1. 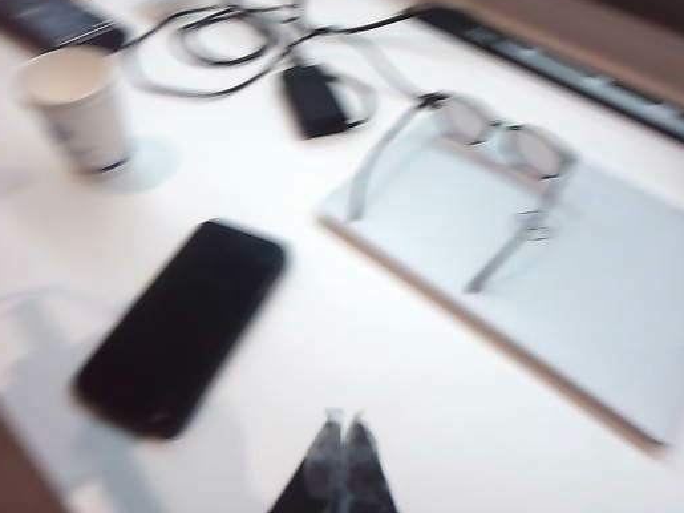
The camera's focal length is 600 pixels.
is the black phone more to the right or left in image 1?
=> left
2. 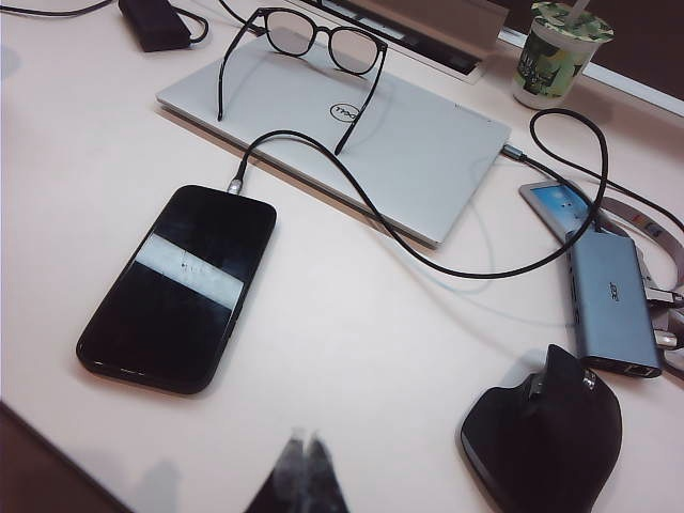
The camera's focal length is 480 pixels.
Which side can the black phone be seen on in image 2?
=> left
